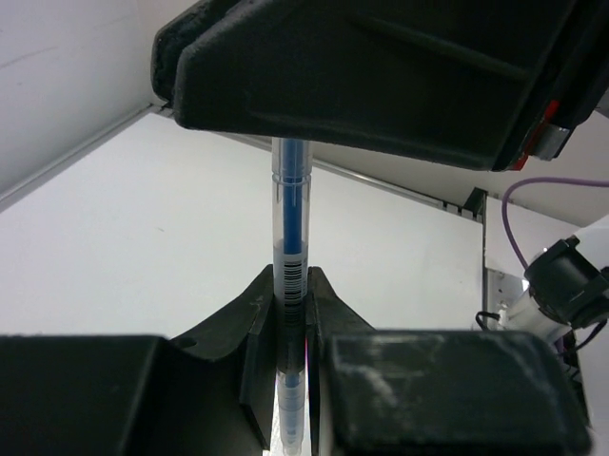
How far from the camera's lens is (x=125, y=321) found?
17.45 inches

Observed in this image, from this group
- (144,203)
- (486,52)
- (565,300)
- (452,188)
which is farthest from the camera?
(452,188)

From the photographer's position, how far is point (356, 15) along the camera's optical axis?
0.067m

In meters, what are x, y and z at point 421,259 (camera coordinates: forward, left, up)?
(0.593, -0.182, -0.043)

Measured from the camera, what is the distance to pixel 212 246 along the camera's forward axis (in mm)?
546

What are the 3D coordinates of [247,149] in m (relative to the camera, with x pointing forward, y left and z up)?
(0.738, 0.117, 0.165)

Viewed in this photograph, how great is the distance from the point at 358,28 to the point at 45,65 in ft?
2.400

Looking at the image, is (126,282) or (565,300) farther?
(126,282)

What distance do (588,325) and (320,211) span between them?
1.297ft

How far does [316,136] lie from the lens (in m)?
0.075

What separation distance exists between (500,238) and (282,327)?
0.647m

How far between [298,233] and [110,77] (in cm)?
81.1

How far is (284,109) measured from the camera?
0.069 meters

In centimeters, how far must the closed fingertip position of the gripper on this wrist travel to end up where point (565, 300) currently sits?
37.6

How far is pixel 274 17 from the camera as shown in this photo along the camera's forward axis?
6.2 centimetres

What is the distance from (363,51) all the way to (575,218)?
822 mm

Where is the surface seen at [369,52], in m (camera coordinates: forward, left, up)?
(0.071, -0.012, 0.035)

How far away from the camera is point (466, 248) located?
62.9cm

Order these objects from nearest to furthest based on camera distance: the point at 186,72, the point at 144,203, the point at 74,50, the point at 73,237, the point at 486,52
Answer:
the point at 186,72 → the point at 486,52 → the point at 73,237 → the point at 144,203 → the point at 74,50

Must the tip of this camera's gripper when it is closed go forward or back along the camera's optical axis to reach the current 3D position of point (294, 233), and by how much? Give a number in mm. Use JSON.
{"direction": "back", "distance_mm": 57}

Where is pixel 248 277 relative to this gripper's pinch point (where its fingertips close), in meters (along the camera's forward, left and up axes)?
(0.367, 0.075, -0.046)

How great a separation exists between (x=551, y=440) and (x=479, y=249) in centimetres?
66.2

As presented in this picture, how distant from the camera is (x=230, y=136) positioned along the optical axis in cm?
76.3

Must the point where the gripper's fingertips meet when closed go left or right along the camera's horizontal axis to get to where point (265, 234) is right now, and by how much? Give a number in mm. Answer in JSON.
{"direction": "left", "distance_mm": 58}

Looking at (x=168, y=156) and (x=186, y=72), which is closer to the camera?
(x=186, y=72)

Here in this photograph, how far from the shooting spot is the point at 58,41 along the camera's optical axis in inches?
24.04

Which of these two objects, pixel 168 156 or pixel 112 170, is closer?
pixel 112 170
